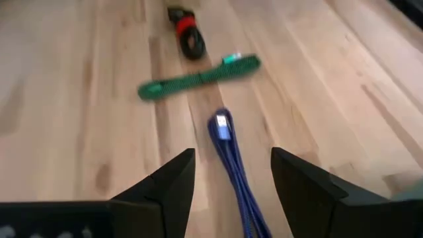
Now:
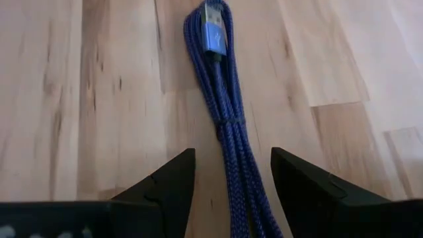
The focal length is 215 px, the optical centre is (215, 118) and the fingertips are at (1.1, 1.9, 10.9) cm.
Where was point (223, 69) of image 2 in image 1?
[230, 146]
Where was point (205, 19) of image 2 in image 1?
[217, 122]
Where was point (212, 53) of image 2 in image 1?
[223, 141]
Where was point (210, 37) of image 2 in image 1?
[221, 133]
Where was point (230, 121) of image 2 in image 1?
[235, 172]
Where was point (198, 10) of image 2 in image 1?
[214, 118]
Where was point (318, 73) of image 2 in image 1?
[285, 137]
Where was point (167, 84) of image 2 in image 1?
[203, 157]
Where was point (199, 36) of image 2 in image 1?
[215, 131]
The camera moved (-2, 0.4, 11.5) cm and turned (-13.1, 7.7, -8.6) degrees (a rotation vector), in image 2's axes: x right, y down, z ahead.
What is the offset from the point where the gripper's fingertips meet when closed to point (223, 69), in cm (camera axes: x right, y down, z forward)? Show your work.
Match in image 1: (230, 146)
Lens distortion: small
With the camera's turn undone = (230, 146) rotated by (13.1, -7.7, 8.6) degrees = (200, 96)
Parallax in y = 96 − 69 = 27 px
Pixels from centre = 96 − 118 = -22 px
Depth = (focal length × move down − pixels from centre × move ahead) ÷ parallax = (215 × 0.4 − (-22) × 11.5) ÷ 27 = (86 − (-253)) ÷ 27 = 339 ÷ 27 = 12.6 cm
Right of the camera = (x − centre x) × depth ÷ focal length = (223 − 215) × 12.6 ÷ 215 = 0.5 cm
Down from the camera = (y − centre y) × depth ÷ focal length = (69 − 118) × 12.6 ÷ 215 = -2.9 cm
From the fingertips = (right, down, depth) − fingertips = (0.5, -2.9, 12.6) − (1.1, 1.9, 10.9) = (-0.6, -4.8, 1.7) cm
Between the fingers? no
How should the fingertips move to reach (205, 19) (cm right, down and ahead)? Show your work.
Match in image 1: (217, 122)
Lens distortion: small
With the camera's turn undone = (217, 122) rotated by (13.1, -7.7, 8.6) degrees = (191, 70)
Parallax in y = 70 − 19 = 51 px
Pixels from centre = 70 − 118 = -48 px
Depth = (focal length × move down − pixels from centre × move ahead) ÷ parallax = (215 × 0.4 − (-48) × 11.5) ÷ 51 = (86 − (-552)) ÷ 51 = 638 ÷ 51 = 12.5 cm
Right of the camera = (x − centre x) × depth ÷ focal length = (205 − 215) × 12.5 ÷ 215 = -0.6 cm
Down from the camera = (y − centre y) × depth ÷ focal length = (19 − 118) × 12.5 ÷ 215 = -5.8 cm
From the fingertips = (right, down, depth) − fingertips = (-0.6, -5.8, 12.5) − (1.1, 1.9, 10.9) = (-1.7, -7.7, 1.6) cm
Between the fingers? no
